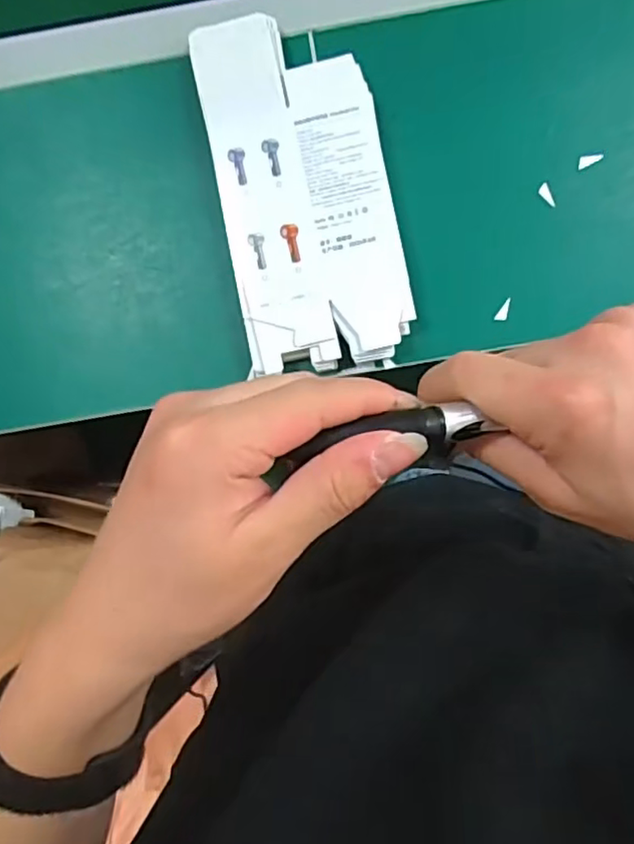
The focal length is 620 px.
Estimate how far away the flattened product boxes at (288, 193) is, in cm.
54.1
